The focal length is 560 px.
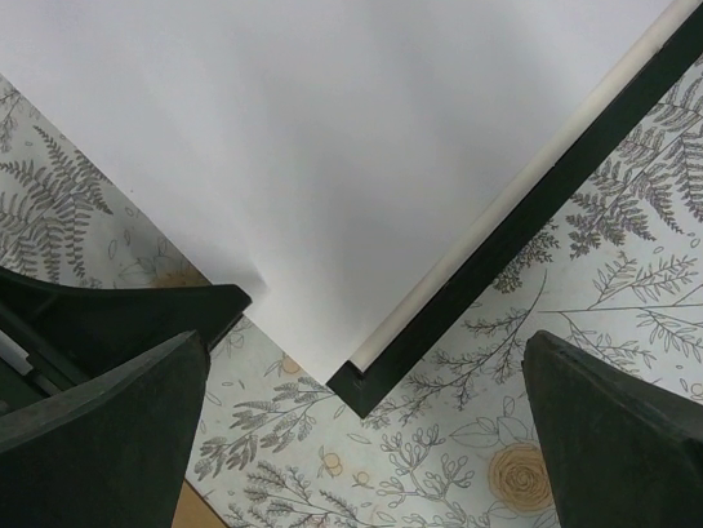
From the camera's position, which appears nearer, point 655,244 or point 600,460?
point 600,460

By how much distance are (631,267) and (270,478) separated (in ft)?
0.762

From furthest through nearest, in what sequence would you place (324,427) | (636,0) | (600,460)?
1. (324,427)
2. (636,0)
3. (600,460)

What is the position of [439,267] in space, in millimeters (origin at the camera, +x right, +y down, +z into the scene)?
(46, 2, 293)

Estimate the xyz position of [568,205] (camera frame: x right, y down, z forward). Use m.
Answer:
(0.110, -0.029, 0.281)

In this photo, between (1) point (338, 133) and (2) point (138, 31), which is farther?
(2) point (138, 31)

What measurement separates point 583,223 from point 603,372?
0.619 feet

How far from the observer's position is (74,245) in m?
0.354

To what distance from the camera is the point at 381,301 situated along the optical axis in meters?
0.303

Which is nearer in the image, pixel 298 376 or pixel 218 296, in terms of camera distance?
pixel 218 296

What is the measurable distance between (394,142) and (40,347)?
0.635ft

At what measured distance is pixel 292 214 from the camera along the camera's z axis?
0.317m

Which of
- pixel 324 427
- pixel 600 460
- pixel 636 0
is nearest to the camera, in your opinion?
pixel 600 460

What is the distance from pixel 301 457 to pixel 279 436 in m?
0.018

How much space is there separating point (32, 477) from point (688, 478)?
0.087m

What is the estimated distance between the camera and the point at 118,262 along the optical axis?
0.347m

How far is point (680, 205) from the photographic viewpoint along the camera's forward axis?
268mm

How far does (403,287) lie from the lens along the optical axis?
302 millimetres

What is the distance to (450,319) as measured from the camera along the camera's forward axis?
286 mm

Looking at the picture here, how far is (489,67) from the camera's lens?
0.940ft

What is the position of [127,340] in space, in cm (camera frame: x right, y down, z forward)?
(-10.1, 3.5, 25.4)

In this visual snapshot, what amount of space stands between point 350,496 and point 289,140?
20.5 centimetres

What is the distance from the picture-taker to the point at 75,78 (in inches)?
13.64
